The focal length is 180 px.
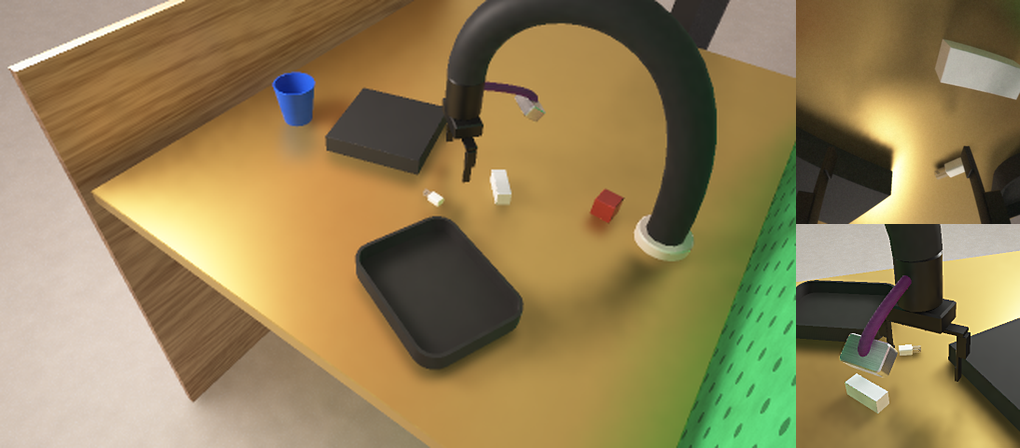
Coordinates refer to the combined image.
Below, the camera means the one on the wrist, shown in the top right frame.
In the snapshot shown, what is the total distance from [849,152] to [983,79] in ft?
0.507

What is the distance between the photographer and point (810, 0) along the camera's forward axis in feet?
0.323

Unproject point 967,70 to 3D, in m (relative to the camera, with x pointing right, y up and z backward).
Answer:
(0.039, 0.027, -0.108)

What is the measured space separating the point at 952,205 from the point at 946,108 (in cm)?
20.1

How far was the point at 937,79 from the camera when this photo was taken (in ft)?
0.457

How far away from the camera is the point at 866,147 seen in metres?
0.183

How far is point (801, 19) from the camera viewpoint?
0.106 m

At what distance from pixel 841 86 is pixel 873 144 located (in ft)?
0.233

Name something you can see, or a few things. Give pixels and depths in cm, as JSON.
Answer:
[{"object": "plug", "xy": [950, 169], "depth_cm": 18.8}, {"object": "block", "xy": [979, 70], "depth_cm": 10.8}, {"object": "box", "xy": [798, 164], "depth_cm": 15.1}]

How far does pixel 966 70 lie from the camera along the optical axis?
10.8 cm

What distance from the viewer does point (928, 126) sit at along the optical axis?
0.167m

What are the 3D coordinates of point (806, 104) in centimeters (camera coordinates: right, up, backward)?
(-9.7, 0.7, -15.1)

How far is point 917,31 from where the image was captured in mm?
118

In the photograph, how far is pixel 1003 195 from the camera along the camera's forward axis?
25.7cm
